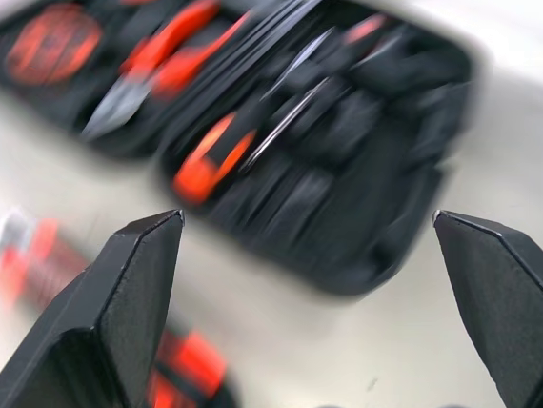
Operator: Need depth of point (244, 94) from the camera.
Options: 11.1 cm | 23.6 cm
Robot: 23.6 cm
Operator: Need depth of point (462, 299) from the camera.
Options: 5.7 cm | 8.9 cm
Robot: 8.9 cm
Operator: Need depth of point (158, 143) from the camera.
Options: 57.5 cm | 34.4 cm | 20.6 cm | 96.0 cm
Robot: 20.6 cm
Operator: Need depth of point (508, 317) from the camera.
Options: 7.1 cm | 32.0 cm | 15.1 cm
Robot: 7.1 cm
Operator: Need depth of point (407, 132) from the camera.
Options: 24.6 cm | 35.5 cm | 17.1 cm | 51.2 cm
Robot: 24.6 cm
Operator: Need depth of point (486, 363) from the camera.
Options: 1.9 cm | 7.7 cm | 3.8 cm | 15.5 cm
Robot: 7.7 cm
